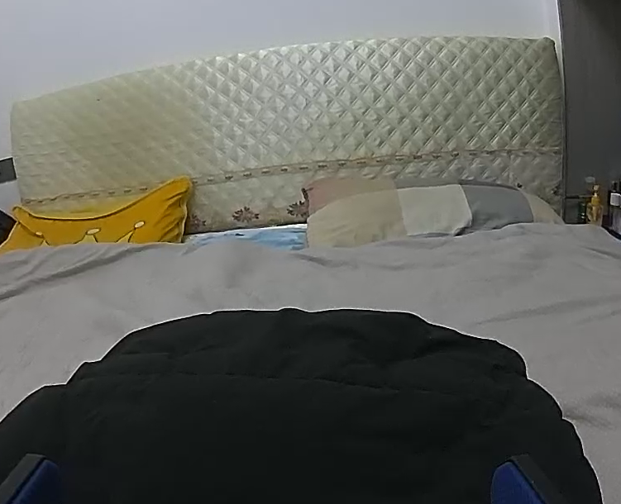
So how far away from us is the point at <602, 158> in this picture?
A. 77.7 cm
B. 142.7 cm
B. 142.7 cm
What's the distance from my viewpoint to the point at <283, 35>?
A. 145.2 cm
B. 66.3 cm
A. 145.2 cm
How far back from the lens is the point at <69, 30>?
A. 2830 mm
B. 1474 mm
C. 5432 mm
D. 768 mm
B. 1474 mm
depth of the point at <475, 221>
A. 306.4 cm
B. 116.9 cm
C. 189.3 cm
B. 116.9 cm
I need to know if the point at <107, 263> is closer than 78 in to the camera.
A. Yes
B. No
A. Yes
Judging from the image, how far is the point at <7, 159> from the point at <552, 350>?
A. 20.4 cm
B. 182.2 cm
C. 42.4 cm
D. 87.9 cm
B. 182.2 cm
